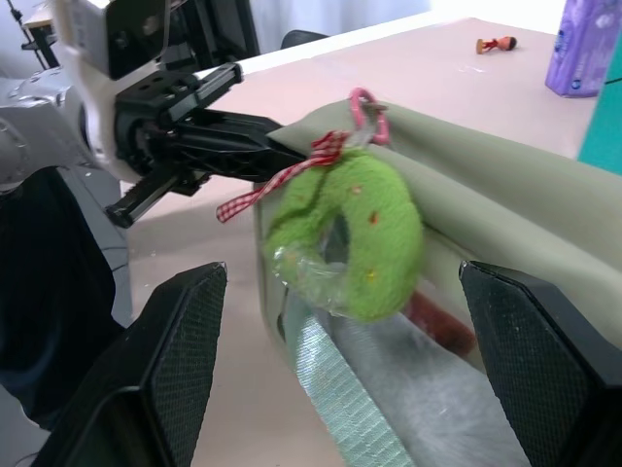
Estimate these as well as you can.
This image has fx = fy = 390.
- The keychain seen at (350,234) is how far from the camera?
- 12.5 centimetres
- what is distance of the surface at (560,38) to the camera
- 47.4 centimetres
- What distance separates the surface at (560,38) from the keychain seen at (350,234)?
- 52.2 centimetres
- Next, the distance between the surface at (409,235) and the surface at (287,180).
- 5.9 centimetres
